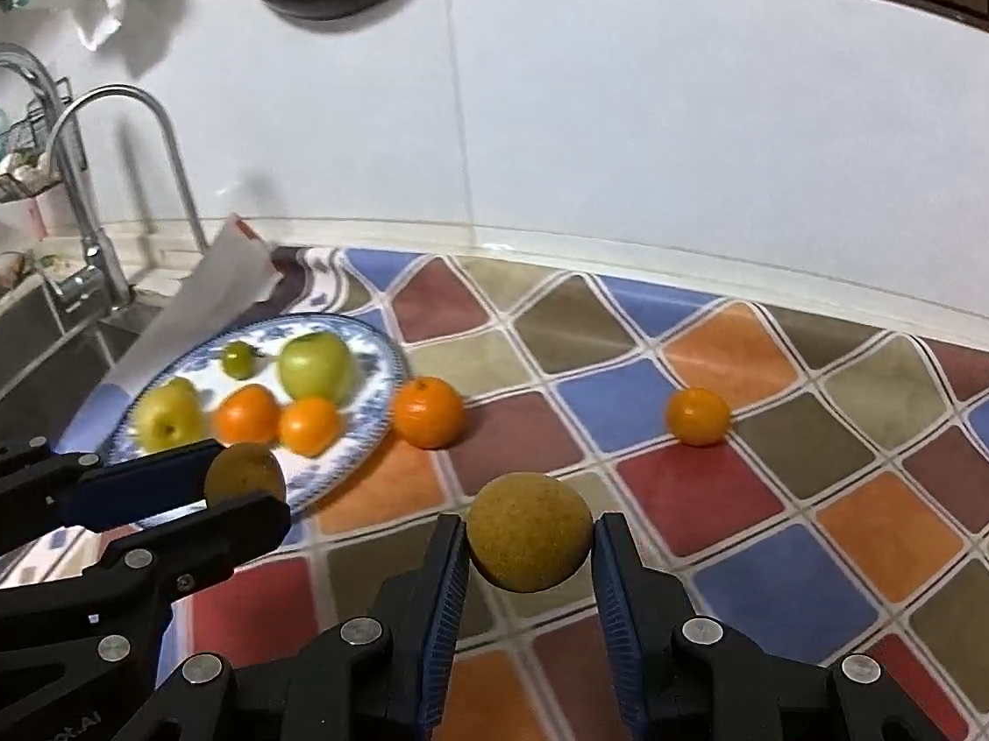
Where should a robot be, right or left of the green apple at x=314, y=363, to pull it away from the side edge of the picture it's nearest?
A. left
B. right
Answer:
B
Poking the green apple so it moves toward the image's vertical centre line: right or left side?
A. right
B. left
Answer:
B
